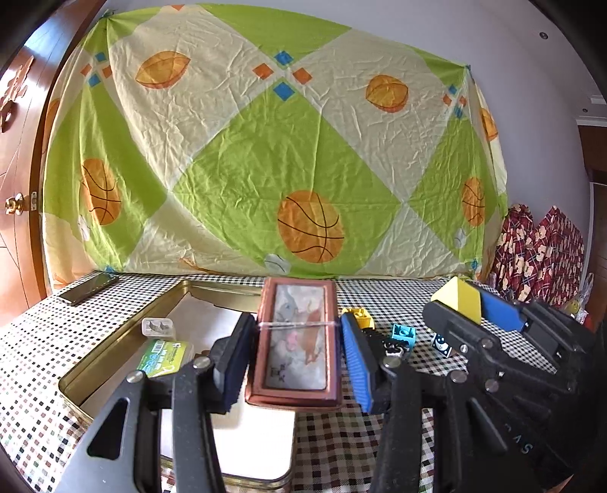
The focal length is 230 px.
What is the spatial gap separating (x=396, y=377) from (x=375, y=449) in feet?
0.472

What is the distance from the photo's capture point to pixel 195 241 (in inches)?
19.24

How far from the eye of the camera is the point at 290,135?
0.445 meters

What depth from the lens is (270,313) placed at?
11.6 cm

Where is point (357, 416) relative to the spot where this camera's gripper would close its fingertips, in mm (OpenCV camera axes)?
(59, 117, 51)

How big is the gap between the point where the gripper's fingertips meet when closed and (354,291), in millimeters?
401

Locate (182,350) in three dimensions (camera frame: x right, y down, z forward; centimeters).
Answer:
(-12.1, 9.7, 21.0)

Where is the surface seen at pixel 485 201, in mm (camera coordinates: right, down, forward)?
(657, -200, 592)

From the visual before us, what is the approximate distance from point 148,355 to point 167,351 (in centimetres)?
2.2

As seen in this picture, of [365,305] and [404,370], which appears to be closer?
[404,370]

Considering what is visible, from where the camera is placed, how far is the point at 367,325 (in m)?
0.302

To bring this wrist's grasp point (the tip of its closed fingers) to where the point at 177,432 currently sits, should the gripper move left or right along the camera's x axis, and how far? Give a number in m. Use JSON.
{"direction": "left", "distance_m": 0.032}

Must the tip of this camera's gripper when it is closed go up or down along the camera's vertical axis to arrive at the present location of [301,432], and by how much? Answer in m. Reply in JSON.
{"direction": "down", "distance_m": 0.118}

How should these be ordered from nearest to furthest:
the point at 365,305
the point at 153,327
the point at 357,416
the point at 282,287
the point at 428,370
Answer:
the point at 282,287 < the point at 357,416 < the point at 153,327 < the point at 428,370 < the point at 365,305

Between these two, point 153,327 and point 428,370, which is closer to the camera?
point 153,327

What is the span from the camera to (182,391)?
0.193 feet

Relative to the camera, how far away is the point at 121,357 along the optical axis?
0.589ft

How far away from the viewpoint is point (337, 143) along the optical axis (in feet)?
1.539

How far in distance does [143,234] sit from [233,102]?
356mm

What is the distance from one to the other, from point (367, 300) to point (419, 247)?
24.7 centimetres

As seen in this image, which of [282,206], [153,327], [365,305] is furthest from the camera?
[282,206]

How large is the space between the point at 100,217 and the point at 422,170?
0.818 meters

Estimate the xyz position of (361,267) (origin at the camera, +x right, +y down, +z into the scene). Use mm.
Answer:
(160, 20, 560)

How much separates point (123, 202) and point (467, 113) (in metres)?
1.046

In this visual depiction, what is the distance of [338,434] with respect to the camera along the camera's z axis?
0.158m

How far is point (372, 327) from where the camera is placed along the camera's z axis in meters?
0.296
